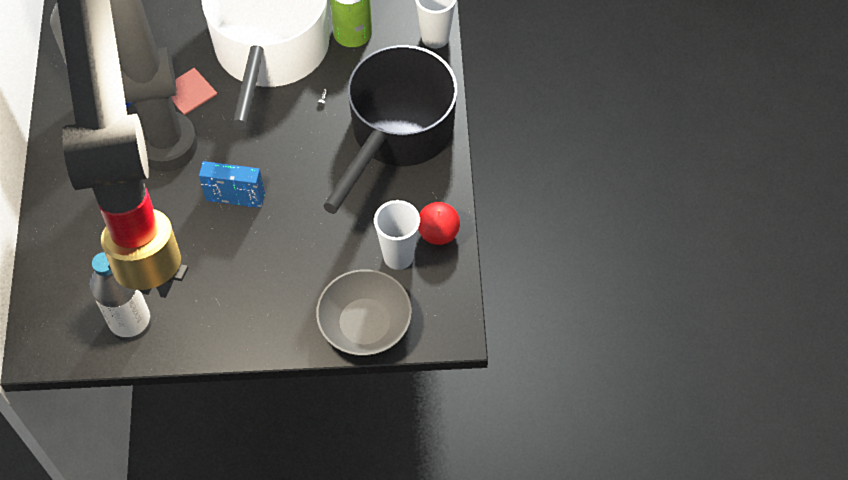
Question: For this image, determine the depth of the tile at (192, 91).
Answer: 2.15 m

Question: For this image, determine the depth of the pot at (398, 106).
Answer: 2.13 m

Question: For this image, determine the depth of the cup at (397, 226).
Answer: 1.97 m

